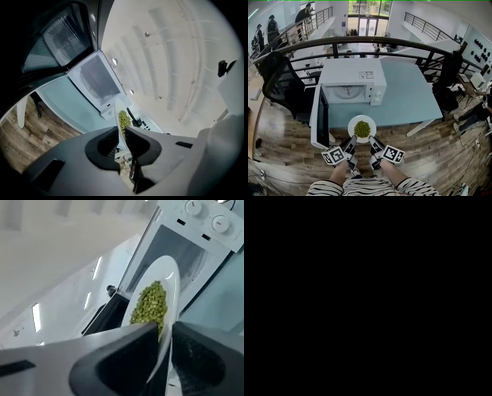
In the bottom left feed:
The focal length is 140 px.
Operator: How much distance separates the camera from point <193, 223>? Use centimeters.
Robot: 26.9 centimeters
Operator: camera to point <54, 254> distance pls
Use centimeters.
Robot: 272.4 centimeters
Operator: Tell which is farther away: point <49, 208> or point <191, 214>.
Robot: point <49, 208>
Operator: Give the depth of point <35, 243> relative to the camera. Use centimeters.
Robot: 258.5 centimeters
